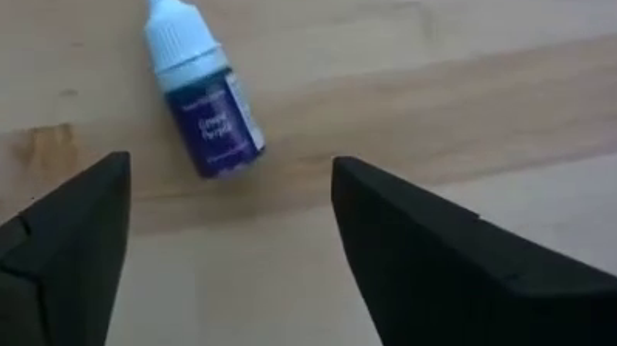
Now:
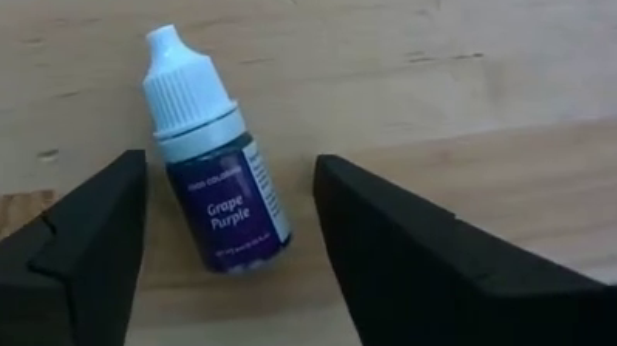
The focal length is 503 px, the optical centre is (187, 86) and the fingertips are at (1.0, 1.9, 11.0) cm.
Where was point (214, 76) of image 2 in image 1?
[200, 22]
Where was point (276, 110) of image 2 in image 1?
[250, 50]
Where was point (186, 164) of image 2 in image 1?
[180, 91]
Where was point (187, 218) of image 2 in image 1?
[182, 134]
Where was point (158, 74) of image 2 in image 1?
[155, 22]
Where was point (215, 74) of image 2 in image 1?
[202, 21]
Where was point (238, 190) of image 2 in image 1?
[222, 108]
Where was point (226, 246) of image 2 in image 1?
[215, 153]
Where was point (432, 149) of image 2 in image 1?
[378, 78]
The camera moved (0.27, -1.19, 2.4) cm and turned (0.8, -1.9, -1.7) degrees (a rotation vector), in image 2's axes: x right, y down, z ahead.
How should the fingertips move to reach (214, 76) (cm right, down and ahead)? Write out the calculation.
In image 1: (200, 22)
Lens distortion: small
Without the rotation = (200, 22) rotated by (-0.8, 1.9, 1.7) degrees = (218, 30)
Disparity in y = 30 - 76 = -46 px
Pixels from centre = 30 - 86 = -56 px
Depth = (focal length * move down - pixels from centre * move ahead) / disparity = (503 * (-1.19) - (-56) * 2.4) / (-46) = (-598.57 - (-134.4)) / (-46) = -464.17 / (-46) = 10.1 cm
Right of the camera = (x - centre x) * depth / focal length = (214 - 187) * 10.1 / 503 = 0.5 cm
Down from the camera = (y - centre y) * depth / focal length = (76 - 86) * 10.1 / 503 = -0.2 cm
Offset = (right, down, depth) - fingertips = (0.5, -0.2, 10.1) - (1.0, 1.9, 11.0) = (-0.5, -2.1, -0.9) cm
Is that point where the fingertips would close? no
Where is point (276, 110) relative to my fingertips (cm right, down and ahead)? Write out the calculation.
In image 1: (250, 50)
Lens distortion: small
Without the rotation = (250, 50) rotated by (-0.8, 1.9, 1.7) degrees = (268, 59)
Disparity in y = 59 - 110 = -51 px
Pixels from centre = 59 - 86 = -27 px
Depth = (focal length * move down - pixels from centre * move ahead) / disparity = (503 * (-1.19) - (-27) * 2.4) / (-51) = (-598.57 - (-64.8)) / (-51) = -533.77 / (-51) = 10.5 cm
Right of the camera = (x - centre x) * depth / focal length = (276 - 187) * 10.5 / 503 = 1.9 cm
Down from the camera = (y - centre y) * depth / focal length = (110 - 86) * 10.5 / 503 = 0.5 cm
Offset = (right, down, depth) - fingertips = (1.9, 0.5, 10.5) - (1.0, 1.9, 11.0) = (0.9, -1.4, -0.5) cm
Is that point where the fingertips would close? maybe
